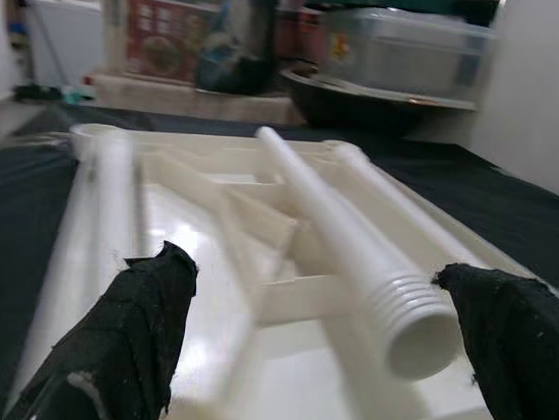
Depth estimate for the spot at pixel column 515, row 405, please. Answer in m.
0.071 m
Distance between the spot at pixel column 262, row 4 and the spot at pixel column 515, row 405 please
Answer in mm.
1167 mm
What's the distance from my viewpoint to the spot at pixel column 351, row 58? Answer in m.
0.843 m
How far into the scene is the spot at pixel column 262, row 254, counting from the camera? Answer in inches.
13.1 in
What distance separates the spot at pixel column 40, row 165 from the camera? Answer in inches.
18.7 in
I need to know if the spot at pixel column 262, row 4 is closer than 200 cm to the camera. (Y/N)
Y
